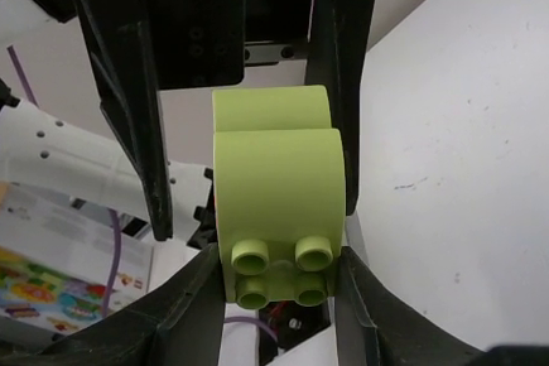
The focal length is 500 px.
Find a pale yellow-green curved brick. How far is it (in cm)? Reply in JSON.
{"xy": [279, 164], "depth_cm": 12.0}
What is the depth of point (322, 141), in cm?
12.3
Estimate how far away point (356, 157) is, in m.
0.17
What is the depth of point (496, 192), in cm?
42.8
